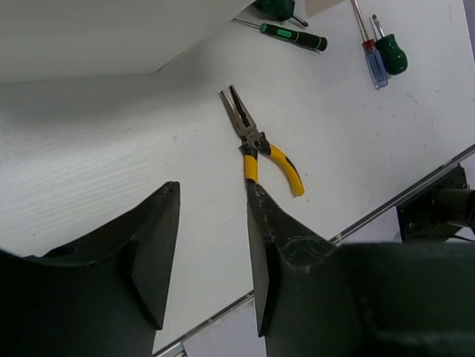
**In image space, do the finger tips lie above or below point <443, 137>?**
below

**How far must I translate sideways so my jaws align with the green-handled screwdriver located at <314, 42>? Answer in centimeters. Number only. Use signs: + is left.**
-12.1

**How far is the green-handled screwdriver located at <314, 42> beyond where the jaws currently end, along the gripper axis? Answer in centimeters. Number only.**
31.0

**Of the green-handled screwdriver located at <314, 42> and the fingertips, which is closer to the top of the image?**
the green-handled screwdriver located at <314, 42>

